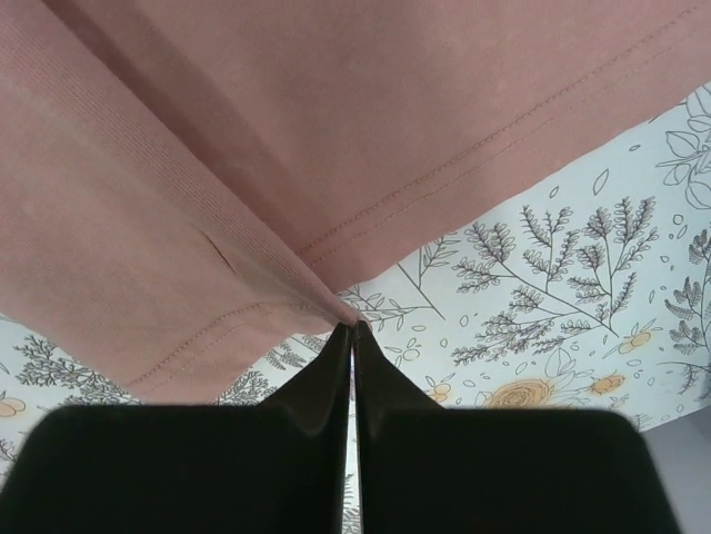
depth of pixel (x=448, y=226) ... 15.5 centimeters.
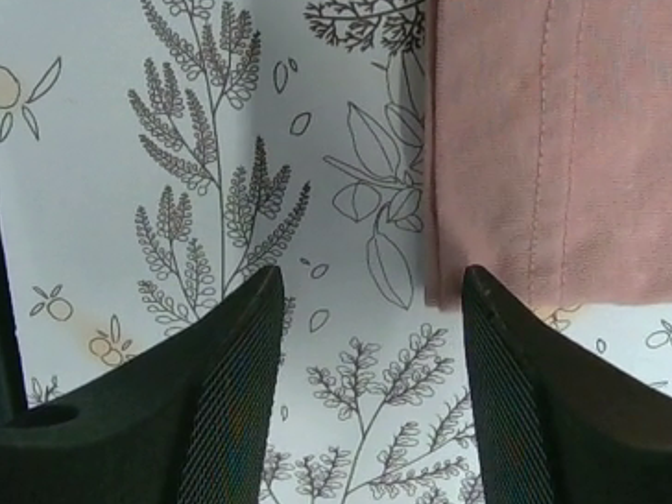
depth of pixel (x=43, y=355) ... 17.4 centimeters.
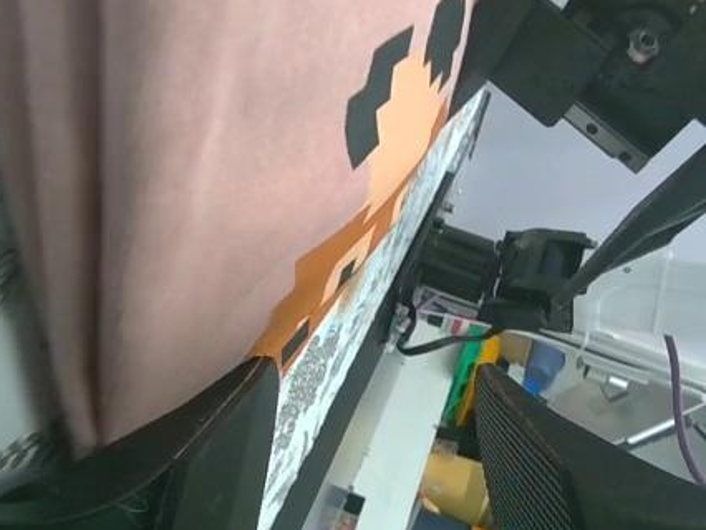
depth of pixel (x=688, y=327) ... 50.6 centimeters.
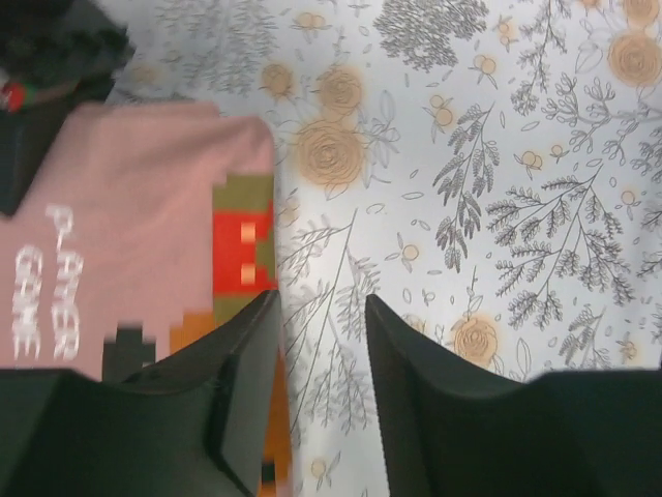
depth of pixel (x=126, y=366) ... 20.3 centimeters.
